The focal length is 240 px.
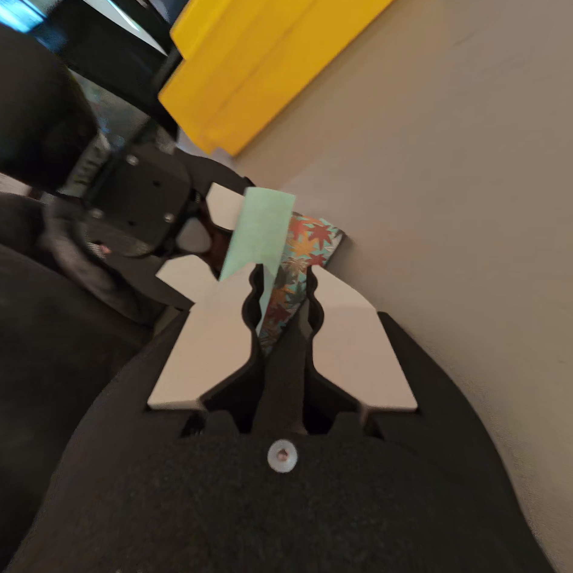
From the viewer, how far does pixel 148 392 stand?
2.52 inches

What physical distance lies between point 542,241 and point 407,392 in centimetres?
11.0

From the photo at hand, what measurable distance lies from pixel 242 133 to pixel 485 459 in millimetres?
361

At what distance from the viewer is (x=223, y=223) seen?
0.541ft

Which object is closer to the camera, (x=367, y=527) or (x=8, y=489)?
(x=367, y=527)

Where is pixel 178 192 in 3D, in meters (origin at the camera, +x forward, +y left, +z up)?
(0.158, 0.070, 0.061)

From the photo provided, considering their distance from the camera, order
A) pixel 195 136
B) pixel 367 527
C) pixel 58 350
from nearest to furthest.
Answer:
pixel 367 527 → pixel 58 350 → pixel 195 136

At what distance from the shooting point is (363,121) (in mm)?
209

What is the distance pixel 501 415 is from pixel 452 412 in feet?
0.221

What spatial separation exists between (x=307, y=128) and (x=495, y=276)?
0.225 metres

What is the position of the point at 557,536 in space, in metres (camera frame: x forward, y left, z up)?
(0.084, -0.093, -0.086)

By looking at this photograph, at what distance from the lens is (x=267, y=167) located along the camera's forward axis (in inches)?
10.95

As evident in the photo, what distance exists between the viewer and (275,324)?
0.172 meters

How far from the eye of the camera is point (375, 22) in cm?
24.5

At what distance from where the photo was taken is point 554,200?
116 millimetres

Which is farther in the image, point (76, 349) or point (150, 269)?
point (76, 349)

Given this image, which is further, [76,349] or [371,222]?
[76,349]

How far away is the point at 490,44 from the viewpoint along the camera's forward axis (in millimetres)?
162

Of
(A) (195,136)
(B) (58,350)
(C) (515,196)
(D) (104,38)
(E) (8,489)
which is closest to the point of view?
(C) (515,196)

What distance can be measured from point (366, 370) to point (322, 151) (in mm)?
219

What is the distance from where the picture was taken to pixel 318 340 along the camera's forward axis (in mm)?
80

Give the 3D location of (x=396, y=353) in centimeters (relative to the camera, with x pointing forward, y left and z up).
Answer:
(7.7, -3.4, -2.1)

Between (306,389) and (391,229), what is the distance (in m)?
0.126
